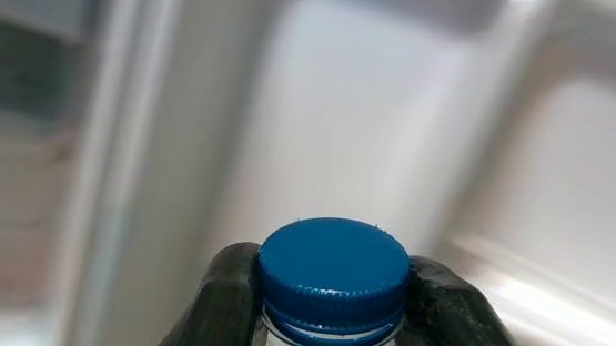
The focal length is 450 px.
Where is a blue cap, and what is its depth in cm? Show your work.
Pixel: (333, 273)
Edges: (263, 285), (405, 285)
Size in the image = 405 - 263 = 142 px
True size ≈ 2.5 cm
Depth = focal length * true size / size in the image = 450 * 2.5 / 142 = 7.9 cm
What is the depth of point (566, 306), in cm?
19.8
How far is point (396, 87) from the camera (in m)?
0.238
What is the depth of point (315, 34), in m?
0.245
